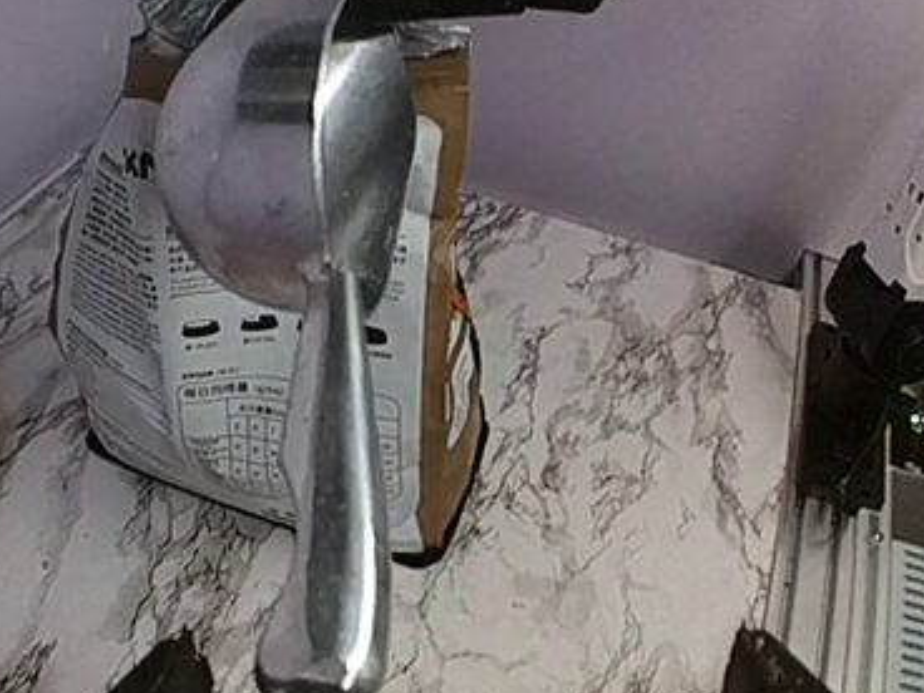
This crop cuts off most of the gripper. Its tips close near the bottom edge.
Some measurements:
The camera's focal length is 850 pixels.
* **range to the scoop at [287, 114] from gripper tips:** 8.3 cm
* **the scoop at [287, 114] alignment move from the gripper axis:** left by 2.7 cm, up by 5.3 cm
